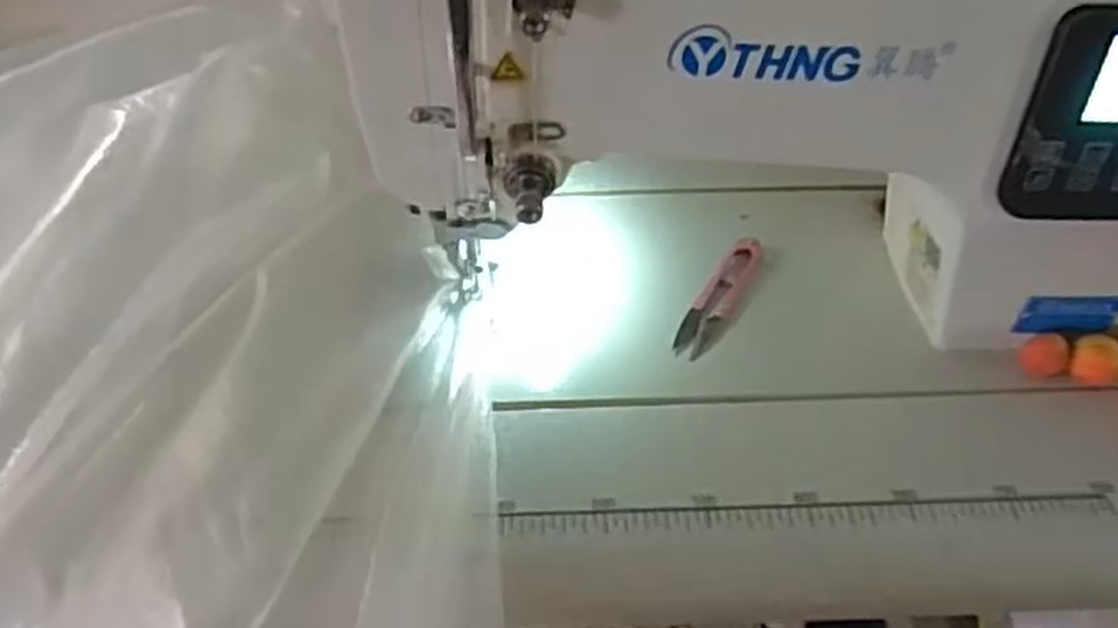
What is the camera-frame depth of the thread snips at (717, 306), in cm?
56.5
